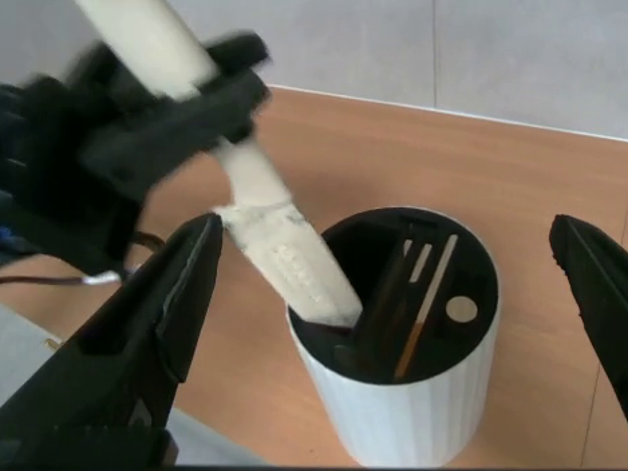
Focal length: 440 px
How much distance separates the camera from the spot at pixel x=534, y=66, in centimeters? 58.6 centimeters.
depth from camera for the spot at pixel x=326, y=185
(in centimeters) That's 70.9 centimeters.
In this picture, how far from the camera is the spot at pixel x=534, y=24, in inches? 21.6 inches or so.
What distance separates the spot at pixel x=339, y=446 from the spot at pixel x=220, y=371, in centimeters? Roughly 16.9 centimeters in a straight line.
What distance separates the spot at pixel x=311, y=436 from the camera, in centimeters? It's roughly 44.5 centimeters from the lens.
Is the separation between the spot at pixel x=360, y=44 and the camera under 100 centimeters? yes
